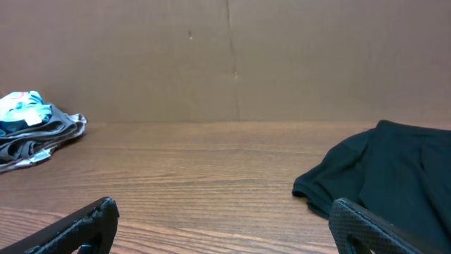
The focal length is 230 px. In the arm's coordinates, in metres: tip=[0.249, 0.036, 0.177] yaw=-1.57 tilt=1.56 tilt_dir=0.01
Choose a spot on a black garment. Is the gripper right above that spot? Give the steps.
Black garment: at (384, 169)
Spot straight below the gripper: below the image
Error right in the image ≈ 0.244 m
Error up in the image ≈ 0.236 m
Image right, in the arm's axes = (cos(yaw), sin(yaw)) = (cos(-1.57), sin(-1.57)) = (0.001, -1.000)
Image up, in the arm's axes = (-sin(yaw), cos(yaw)) = (1.000, 0.001)
Move = error right * image right + error up * image up = 0.244 * (0.001, -1.000) + 0.236 * (1.000, 0.001) = (0.236, -0.244) m
New position = tip + move = (0.249, 0.036) + (0.236, -0.244) = (0.485, -0.208) m
Length of the move = sqrt(0.236^2 + (-0.244)^2) = 0.339 m
Lined up (within 0.02 m)? 0.339 >= 0.02, so no
